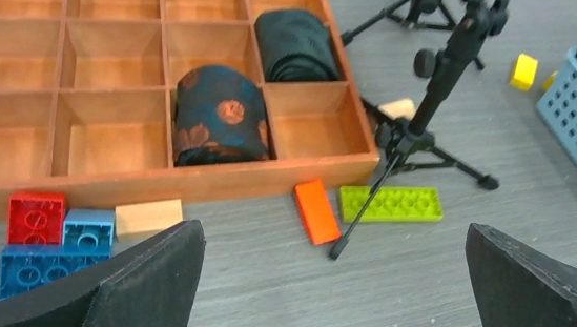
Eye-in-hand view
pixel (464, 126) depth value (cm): 49.8
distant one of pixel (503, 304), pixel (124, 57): pixel (124, 57)
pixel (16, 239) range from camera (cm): 32.6
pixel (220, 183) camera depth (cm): 38.1
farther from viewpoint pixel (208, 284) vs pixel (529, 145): pixel (529, 145)
